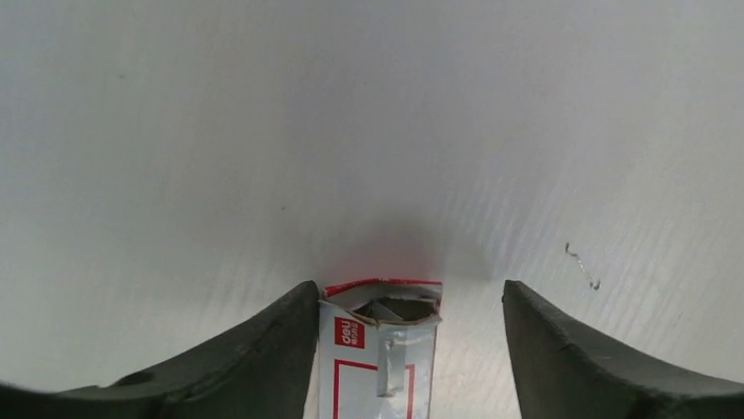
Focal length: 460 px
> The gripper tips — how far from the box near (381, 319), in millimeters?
13 mm
